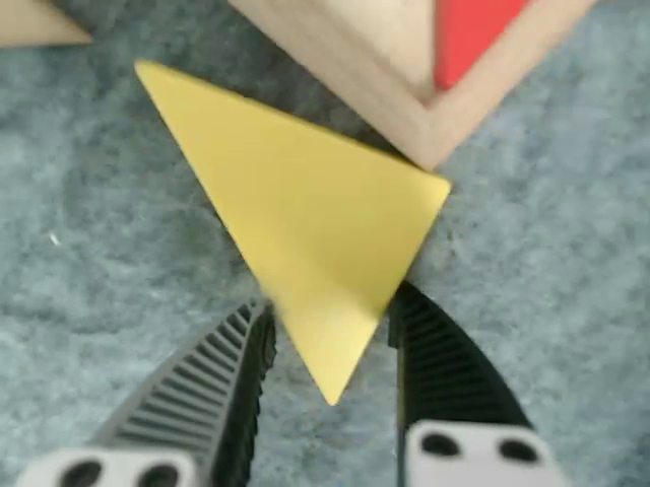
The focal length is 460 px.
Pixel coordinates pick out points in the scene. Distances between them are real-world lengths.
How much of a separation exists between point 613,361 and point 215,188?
0.132 m

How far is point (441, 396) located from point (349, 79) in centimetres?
7.4

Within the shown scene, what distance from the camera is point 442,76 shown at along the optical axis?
10.9 cm

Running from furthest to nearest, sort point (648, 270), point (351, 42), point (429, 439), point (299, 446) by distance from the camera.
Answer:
1. point (299, 446)
2. point (648, 270)
3. point (351, 42)
4. point (429, 439)

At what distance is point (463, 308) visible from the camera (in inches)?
5.44

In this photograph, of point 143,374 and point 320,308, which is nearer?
point 320,308

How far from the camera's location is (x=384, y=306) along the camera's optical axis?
0.124m

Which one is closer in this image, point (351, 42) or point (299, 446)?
point (351, 42)

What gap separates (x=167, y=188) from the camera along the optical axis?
124mm

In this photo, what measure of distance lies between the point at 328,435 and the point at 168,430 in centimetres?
8.6

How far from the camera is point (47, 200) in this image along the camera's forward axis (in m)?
0.124

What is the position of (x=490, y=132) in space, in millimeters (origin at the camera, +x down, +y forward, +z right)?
(-29, 120, 43)

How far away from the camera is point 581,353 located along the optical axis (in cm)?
14.3

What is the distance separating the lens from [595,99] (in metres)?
0.116

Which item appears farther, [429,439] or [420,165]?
[420,165]

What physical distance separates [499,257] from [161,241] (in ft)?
0.315

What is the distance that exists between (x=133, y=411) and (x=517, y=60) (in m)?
0.110

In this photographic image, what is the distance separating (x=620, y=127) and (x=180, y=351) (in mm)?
121

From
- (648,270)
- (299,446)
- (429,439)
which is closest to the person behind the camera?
(429,439)

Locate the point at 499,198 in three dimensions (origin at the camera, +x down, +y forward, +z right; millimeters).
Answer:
(-13, 126, 48)

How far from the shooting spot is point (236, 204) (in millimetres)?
114

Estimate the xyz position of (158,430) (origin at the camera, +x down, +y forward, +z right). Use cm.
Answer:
(3.2, 8.1, -2.9)

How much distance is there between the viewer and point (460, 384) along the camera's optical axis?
90mm
